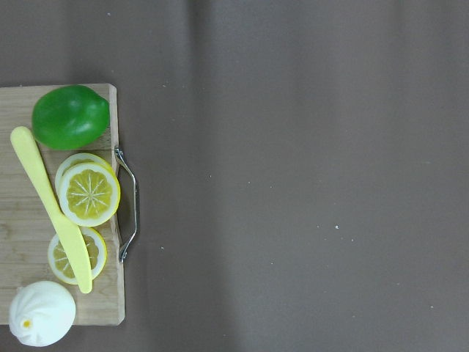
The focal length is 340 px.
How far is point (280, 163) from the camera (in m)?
0.338
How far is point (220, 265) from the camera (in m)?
0.345
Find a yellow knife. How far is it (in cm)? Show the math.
Pixel: (23, 142)
Edges: (17, 126), (92, 285)
Size in pixels = sqrt((92 - 17)^2 + (285 - 126)^2) = 176 px
True size ≈ 16.9 cm
Depth = focal length * true size / size in pixels = 340 * 16.9 / 176 = 32.6 cm
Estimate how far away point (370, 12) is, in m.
0.329
